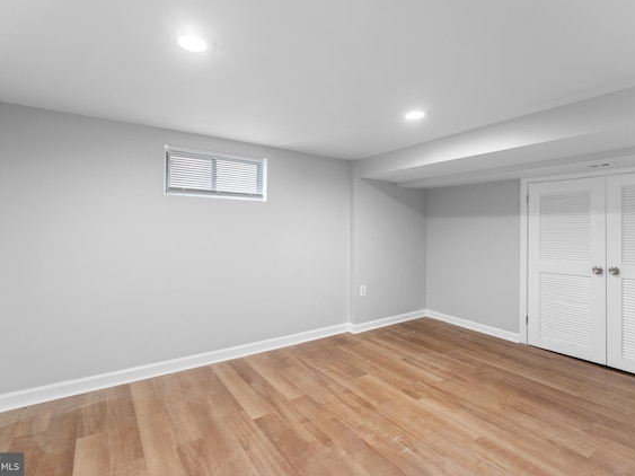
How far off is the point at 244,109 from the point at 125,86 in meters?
0.79

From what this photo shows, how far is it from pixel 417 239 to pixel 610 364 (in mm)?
2431

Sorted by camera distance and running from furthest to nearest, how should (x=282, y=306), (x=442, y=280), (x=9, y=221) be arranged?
(x=442, y=280)
(x=282, y=306)
(x=9, y=221)

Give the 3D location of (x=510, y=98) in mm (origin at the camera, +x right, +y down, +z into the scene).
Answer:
(1310, -950, 2208)

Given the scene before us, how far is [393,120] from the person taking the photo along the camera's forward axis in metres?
2.65

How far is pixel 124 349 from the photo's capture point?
2682mm

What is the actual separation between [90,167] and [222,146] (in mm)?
1156

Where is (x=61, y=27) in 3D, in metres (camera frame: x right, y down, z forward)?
(-1.19, -0.98, 1.43)

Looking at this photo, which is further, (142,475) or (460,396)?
(460,396)

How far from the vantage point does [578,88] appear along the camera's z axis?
206cm

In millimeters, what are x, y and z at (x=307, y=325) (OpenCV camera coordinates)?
(-128, 1044, 3781)

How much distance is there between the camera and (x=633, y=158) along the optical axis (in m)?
2.71

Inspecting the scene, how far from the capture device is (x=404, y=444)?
199cm

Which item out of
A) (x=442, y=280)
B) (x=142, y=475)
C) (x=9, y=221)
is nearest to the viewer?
(x=142, y=475)

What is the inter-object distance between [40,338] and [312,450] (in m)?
2.20

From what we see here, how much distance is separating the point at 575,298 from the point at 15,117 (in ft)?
17.4

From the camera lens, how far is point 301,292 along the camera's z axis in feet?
12.2

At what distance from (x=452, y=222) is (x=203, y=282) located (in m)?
3.43

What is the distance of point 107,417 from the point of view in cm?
219

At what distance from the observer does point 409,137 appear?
3.11 metres

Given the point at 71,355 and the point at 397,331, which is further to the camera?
the point at 397,331

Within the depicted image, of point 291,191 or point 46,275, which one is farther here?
point 291,191

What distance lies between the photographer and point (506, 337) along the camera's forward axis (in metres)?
3.93
